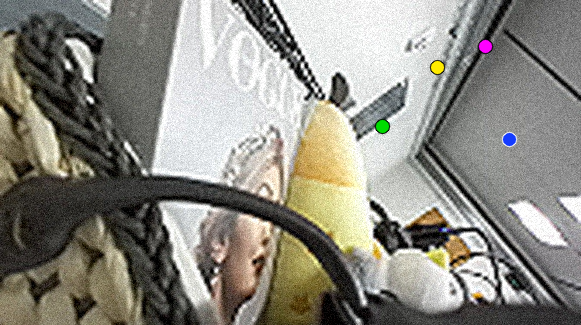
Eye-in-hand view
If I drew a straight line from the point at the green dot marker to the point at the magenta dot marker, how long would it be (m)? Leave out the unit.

0.79

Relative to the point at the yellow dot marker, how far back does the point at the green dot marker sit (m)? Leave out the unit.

0.42

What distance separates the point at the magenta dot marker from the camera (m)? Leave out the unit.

1.95

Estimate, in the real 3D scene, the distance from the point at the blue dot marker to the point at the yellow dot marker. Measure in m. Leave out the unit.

1.13

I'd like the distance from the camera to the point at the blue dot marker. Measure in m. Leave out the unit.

2.38

